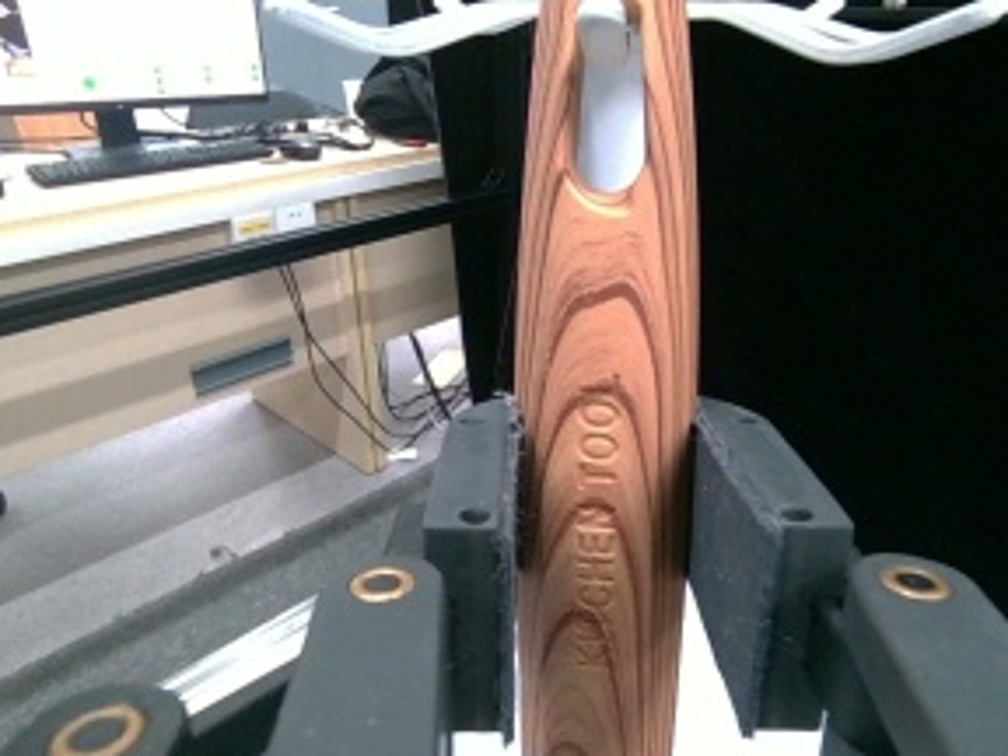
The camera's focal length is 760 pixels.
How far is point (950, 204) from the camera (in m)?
1.022
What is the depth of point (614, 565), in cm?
9.9
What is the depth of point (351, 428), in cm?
179.6
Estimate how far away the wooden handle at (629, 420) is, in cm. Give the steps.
Physical size ≈ 2.1 cm
Opposite edges: (526, 420), (691, 420)
Apparent size = 691 - 526 = 165 px
Distance = focal length · physical size / apparent size = 760 · 2.1 / 165 = 9.7 cm
